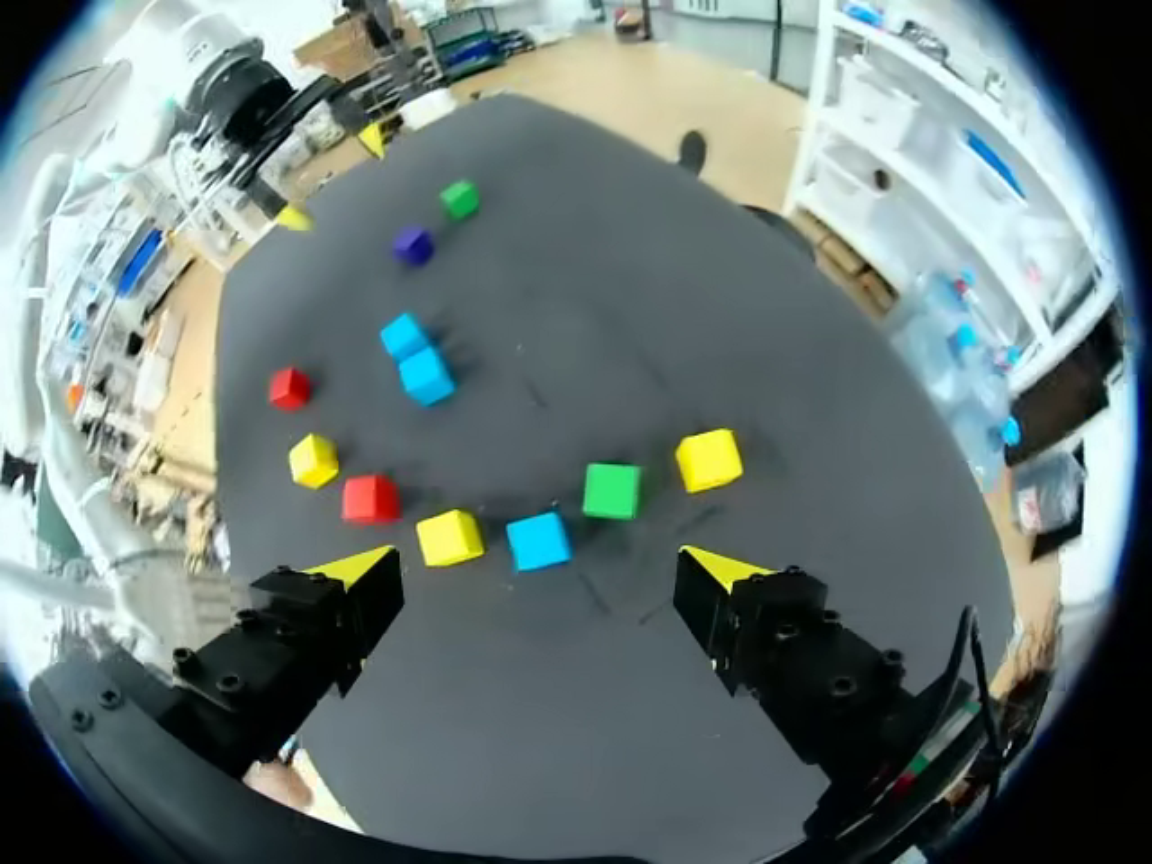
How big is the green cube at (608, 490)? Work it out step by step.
True span ≈ 3.2 cm
Opposite edges: (586, 489), (638, 493)
Span in pixels = √((638 − 586)² + (493 − 489)²) = 52 px
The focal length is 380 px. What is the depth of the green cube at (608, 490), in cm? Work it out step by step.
Distance from the camera = focal length × true span / span in pixels = 380 × 3.2 / 52 = 23.4 cm
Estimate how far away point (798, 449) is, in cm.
23.7
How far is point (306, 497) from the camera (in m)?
0.29
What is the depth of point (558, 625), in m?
0.23
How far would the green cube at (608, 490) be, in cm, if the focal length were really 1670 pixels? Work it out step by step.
Distance from the camera = focal length × true span / span in pixels = 1670 × 3.2 / 52 = 102.8 cm
